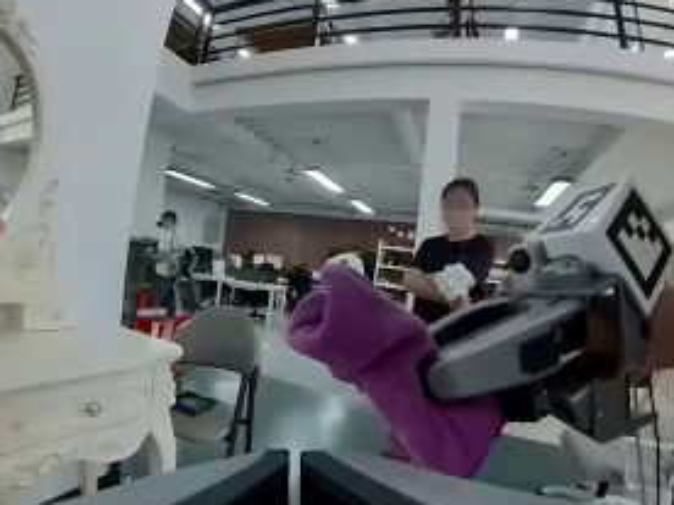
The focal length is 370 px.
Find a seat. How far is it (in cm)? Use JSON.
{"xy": [221, 340], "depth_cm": 152.3}
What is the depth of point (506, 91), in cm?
219.8
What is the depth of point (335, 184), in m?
5.214
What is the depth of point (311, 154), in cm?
474.1
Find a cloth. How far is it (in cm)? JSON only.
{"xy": [372, 342], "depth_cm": 16.8}
